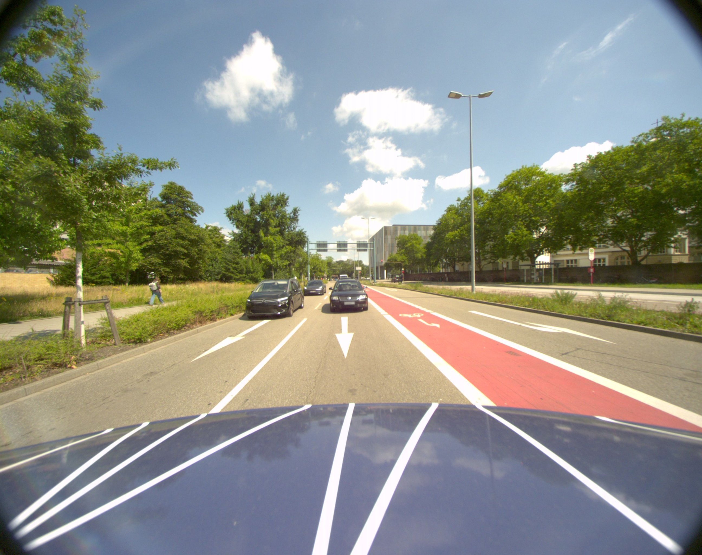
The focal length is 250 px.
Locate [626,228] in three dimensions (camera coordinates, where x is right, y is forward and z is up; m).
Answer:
(27.32, 24.56, 5.16)

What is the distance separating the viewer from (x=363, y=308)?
11376 millimetres

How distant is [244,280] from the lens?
38.5 meters

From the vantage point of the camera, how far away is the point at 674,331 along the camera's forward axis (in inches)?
218

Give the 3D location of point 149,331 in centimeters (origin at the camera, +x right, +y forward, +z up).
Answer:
(-513, 624, -130)

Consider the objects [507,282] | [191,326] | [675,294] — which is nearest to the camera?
[191,326]

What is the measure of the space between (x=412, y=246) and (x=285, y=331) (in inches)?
2861

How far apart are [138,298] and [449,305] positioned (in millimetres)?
17294

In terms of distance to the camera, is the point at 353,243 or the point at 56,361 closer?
the point at 56,361

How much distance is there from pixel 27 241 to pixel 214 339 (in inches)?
301

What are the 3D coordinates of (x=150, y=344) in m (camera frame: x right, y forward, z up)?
(-5.13, 6.26, -1.62)

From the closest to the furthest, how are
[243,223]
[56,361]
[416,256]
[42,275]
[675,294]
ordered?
[56,361] → [675,294] → [42,275] → [243,223] → [416,256]

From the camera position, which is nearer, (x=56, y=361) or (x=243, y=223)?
(x=56, y=361)

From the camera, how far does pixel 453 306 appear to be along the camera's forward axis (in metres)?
12.1

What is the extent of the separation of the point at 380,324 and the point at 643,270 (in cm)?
3795

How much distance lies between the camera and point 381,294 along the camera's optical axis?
21.6 m

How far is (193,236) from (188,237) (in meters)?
0.49

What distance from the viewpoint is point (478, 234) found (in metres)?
40.9

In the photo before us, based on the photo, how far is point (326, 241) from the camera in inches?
1575

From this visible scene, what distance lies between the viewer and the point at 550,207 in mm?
30213

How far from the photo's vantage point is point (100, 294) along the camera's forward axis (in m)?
14.9

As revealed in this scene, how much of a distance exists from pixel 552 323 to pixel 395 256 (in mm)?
72585

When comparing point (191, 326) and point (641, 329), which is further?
point (191, 326)
